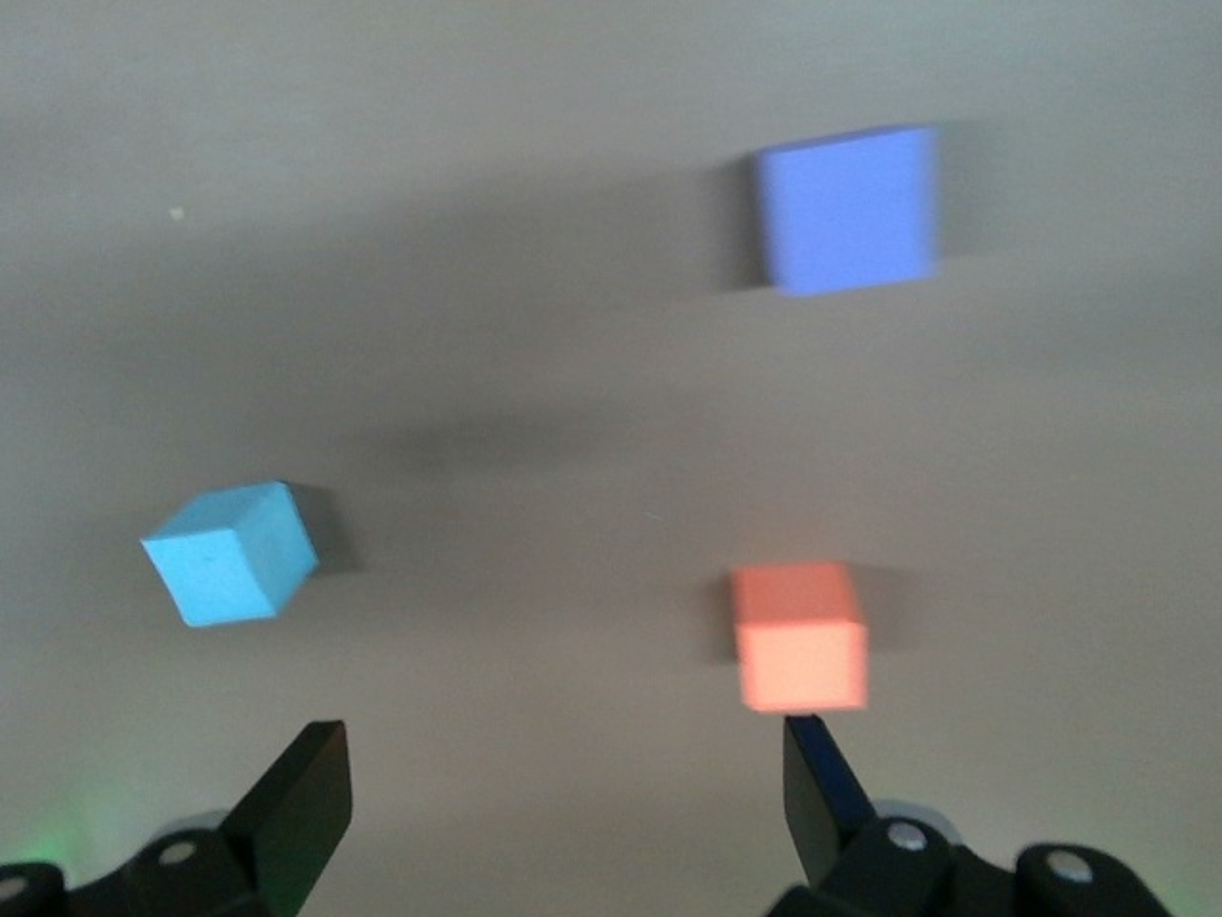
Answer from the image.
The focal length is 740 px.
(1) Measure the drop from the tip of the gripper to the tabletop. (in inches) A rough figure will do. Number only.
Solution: 11
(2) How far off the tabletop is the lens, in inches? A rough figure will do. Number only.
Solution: 15
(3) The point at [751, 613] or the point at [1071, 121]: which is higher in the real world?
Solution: point at [751, 613]
